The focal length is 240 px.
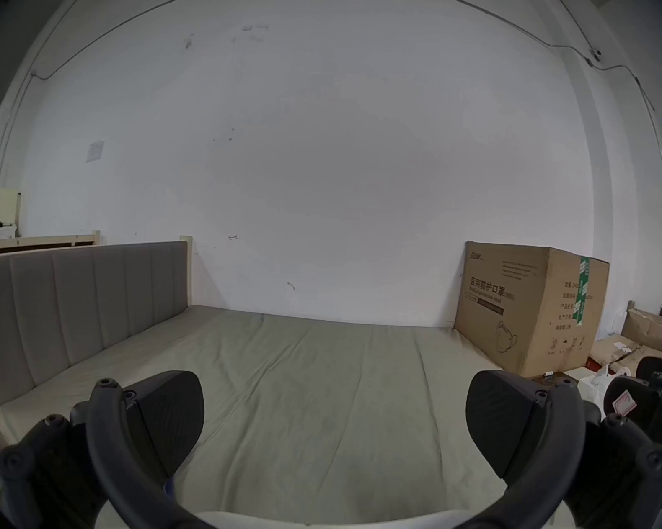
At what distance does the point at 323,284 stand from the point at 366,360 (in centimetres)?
50.3

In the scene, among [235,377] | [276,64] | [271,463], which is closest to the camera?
[271,463]

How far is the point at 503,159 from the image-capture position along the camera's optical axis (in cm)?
112.0

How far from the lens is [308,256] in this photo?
1.20 metres

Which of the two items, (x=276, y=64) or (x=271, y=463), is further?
(x=276, y=64)

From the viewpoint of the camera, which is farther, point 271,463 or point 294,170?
point 294,170

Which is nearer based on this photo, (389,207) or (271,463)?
(271,463)

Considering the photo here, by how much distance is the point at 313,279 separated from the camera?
120.6 centimetres

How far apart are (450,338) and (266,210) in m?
1.13

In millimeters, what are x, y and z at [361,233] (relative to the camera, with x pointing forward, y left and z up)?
(1181, -154, 157)

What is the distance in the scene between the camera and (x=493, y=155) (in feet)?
3.67

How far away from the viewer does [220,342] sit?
81.0 cm

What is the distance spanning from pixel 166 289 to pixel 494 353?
149.5 centimetres

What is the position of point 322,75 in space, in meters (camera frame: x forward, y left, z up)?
(1.084, 0.053, 1.081)

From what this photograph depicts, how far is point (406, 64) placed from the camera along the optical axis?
41.98 inches

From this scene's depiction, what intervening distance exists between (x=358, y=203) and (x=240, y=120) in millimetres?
812

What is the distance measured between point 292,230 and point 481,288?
0.98m

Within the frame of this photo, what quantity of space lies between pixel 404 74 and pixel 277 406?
5.518 ft

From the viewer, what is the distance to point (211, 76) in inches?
42.32

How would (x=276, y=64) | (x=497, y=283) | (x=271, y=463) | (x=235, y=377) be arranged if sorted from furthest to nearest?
(x=276, y=64) > (x=497, y=283) > (x=235, y=377) > (x=271, y=463)

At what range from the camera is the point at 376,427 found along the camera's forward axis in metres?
0.47

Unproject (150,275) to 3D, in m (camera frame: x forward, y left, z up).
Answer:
(0.825, 0.767, -0.048)

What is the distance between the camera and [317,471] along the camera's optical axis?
0.33 m
